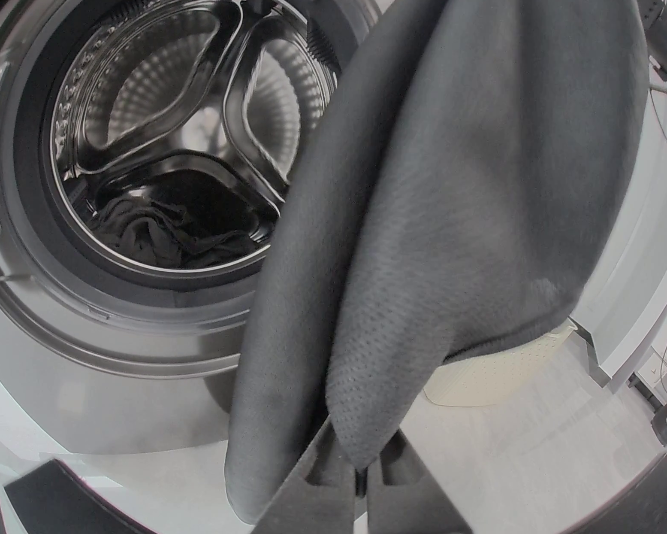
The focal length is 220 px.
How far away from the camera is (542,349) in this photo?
0.406 m

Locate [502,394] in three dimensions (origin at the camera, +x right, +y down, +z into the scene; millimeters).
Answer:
(503, 380, 490)

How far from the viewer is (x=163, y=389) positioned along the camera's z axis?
203 millimetres

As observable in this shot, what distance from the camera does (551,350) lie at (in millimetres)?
416

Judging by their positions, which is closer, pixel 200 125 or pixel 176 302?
pixel 176 302

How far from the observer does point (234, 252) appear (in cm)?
31.1

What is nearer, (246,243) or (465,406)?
(246,243)

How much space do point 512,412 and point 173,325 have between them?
0.913m

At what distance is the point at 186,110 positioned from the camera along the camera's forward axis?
29.1 centimetres

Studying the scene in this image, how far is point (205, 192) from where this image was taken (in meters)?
0.393

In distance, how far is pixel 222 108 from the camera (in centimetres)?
31.9

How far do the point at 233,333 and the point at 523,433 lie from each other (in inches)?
33.37

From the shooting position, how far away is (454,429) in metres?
0.440

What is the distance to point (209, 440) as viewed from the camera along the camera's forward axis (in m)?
0.292

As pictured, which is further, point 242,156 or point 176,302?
point 242,156

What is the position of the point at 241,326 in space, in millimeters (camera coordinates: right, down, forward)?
(-97, 61, 222)

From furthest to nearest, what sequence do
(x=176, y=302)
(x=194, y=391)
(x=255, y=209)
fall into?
(x=255, y=209)
(x=194, y=391)
(x=176, y=302)

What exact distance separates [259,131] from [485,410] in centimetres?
92.4

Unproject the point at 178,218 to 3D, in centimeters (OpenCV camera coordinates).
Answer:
(-21.9, -7.1, 28.1)

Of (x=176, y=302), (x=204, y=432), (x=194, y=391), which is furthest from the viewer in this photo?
(x=204, y=432)

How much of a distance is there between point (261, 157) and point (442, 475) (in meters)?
0.767
